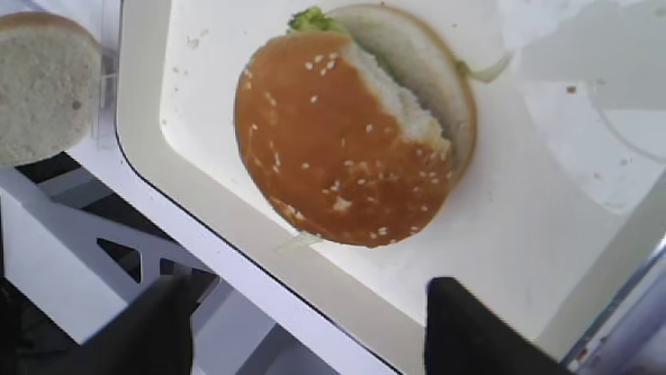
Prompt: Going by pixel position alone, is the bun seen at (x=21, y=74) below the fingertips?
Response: no

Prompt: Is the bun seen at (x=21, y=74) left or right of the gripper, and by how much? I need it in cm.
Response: left: 15.0

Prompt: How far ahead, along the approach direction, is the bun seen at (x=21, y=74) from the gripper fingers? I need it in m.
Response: 0.192

